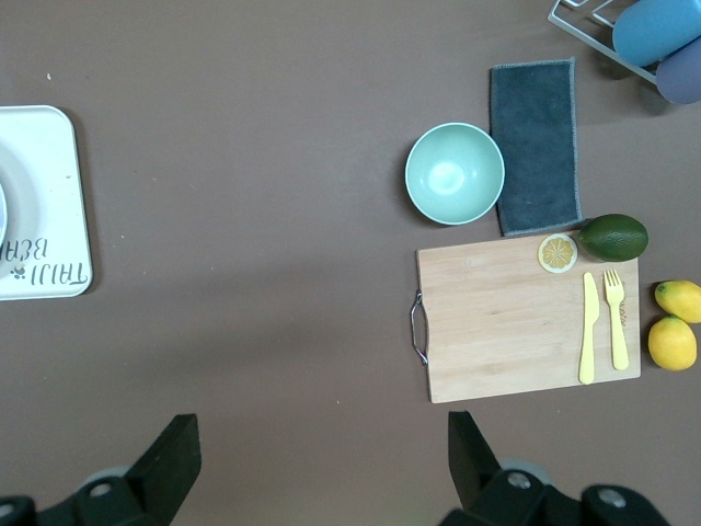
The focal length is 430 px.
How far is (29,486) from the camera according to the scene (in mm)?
641

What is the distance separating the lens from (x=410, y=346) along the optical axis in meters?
0.636

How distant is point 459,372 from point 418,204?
0.854 ft

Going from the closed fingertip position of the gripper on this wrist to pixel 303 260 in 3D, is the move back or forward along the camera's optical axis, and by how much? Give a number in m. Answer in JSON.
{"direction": "forward", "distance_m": 0.451}

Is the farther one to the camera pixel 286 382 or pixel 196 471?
pixel 286 382

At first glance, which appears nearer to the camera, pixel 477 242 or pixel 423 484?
pixel 477 242

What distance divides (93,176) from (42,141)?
79 millimetres

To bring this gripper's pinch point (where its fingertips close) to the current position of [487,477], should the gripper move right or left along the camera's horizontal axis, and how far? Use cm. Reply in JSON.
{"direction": "right", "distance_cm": 4.7}

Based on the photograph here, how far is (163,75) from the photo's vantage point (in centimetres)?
57.5

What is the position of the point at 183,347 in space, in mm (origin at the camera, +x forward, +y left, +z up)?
(624, 250, -123)

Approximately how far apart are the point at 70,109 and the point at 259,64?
26.6 cm

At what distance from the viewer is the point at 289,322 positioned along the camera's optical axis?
0.625m

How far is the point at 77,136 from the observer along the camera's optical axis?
0.581 m

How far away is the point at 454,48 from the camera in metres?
0.585

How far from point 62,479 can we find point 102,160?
48.6cm

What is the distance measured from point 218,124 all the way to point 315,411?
1.449 ft

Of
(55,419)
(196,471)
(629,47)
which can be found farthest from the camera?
(55,419)

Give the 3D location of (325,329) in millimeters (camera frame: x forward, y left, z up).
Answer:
(628, 40, -96)

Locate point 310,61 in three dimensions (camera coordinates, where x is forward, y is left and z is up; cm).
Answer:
(58.0, 5.8, 27.9)

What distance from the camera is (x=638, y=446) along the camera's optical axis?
0.669 m

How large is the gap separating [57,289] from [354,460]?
505mm

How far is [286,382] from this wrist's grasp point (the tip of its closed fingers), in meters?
0.495

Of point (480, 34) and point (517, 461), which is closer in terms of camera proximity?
point (480, 34)

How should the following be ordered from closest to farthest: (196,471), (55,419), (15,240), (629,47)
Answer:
(196,471) → (629,47) → (15,240) → (55,419)

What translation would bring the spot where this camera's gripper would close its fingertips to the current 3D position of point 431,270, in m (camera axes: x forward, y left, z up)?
(0.450, -0.124, 0.052)

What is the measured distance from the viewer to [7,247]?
1.945ft

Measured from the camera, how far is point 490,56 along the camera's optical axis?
58.8 centimetres
